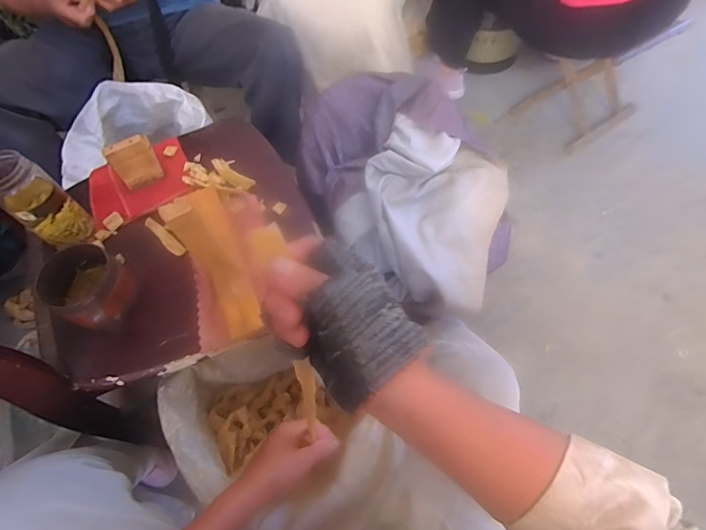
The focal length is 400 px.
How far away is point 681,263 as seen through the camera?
41.29 inches

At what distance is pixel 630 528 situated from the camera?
233 millimetres

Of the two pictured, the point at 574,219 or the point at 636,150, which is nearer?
the point at 574,219

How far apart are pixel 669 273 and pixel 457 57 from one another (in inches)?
34.73

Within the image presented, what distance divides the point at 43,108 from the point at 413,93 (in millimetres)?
783

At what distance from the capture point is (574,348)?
917mm

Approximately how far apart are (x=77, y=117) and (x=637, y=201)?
141.8cm

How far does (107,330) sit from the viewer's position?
1.795 ft

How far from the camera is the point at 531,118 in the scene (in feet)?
4.279

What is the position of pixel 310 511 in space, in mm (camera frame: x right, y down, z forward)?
(-53, 302, 496)

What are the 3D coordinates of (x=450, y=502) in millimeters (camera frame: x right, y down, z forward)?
(109, 264, 450)

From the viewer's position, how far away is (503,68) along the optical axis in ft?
4.812

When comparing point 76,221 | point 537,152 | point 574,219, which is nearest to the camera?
point 76,221

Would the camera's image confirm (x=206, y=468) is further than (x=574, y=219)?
No

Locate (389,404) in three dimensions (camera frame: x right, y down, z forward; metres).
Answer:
(0.026, 0.100, 0.290)

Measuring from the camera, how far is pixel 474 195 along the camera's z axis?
29.52 inches

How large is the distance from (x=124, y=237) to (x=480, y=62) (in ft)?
4.205

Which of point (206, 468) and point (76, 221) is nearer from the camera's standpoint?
point (206, 468)

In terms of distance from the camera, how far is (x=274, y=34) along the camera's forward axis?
804 millimetres

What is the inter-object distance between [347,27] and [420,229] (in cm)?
78.3

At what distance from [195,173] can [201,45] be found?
46.1 cm

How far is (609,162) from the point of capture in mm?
1215

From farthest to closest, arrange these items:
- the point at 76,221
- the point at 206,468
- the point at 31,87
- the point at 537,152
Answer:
the point at 537,152
the point at 31,87
the point at 76,221
the point at 206,468
